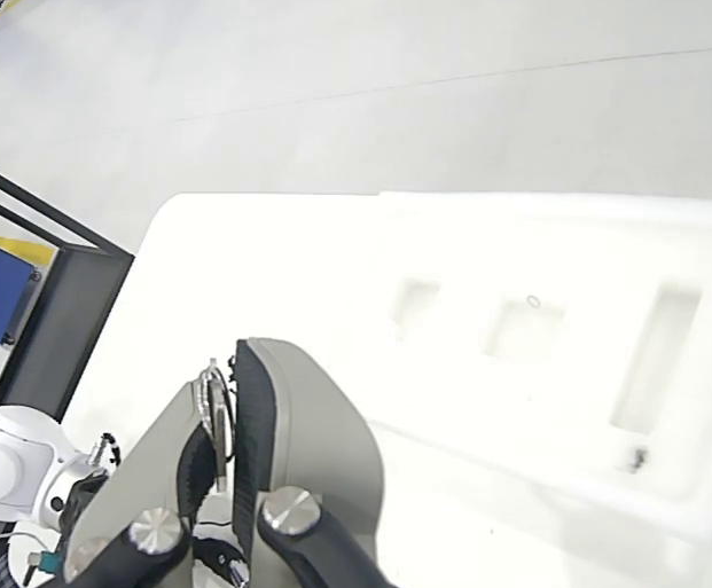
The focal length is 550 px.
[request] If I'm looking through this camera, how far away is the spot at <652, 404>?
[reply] It's 35.8 centimetres away.
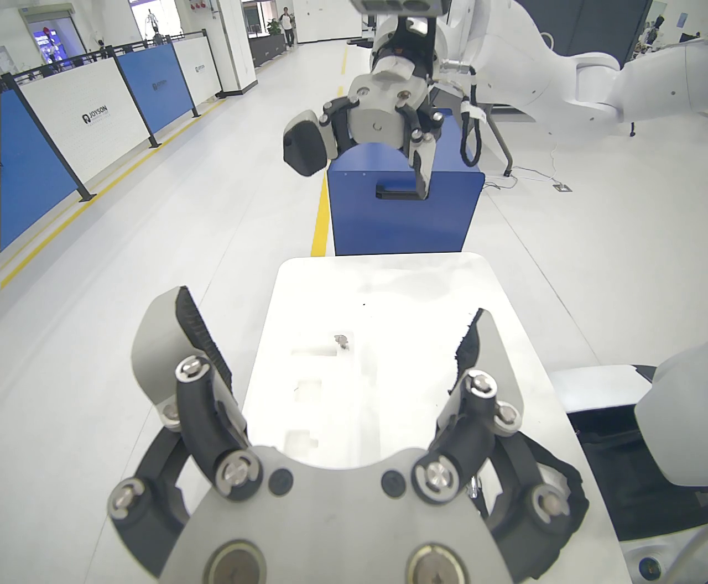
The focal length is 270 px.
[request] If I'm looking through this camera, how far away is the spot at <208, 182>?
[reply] It's 261.9 centimetres away.
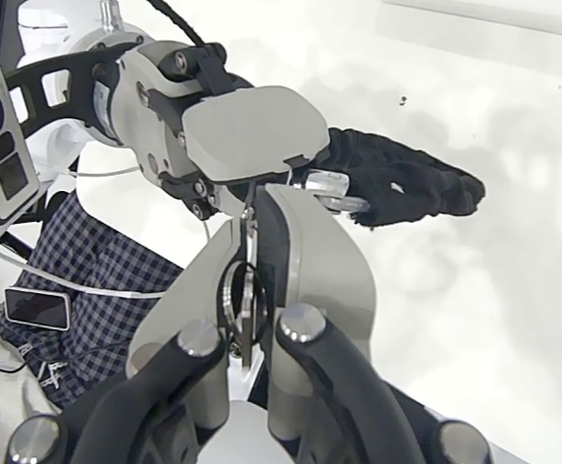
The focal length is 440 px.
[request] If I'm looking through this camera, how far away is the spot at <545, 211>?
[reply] It's 39.0 centimetres away.
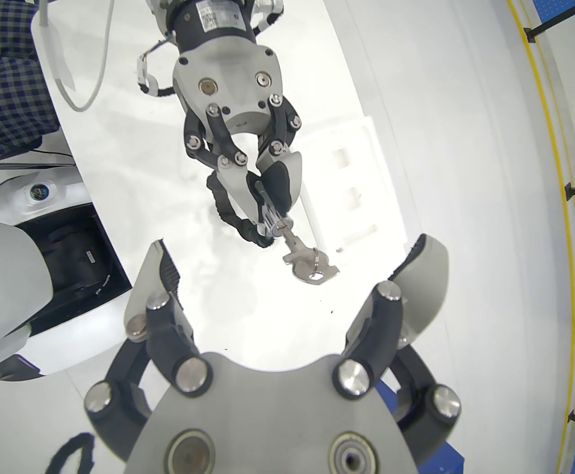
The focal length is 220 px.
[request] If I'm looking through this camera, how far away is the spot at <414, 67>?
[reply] It's 124.1 centimetres away.
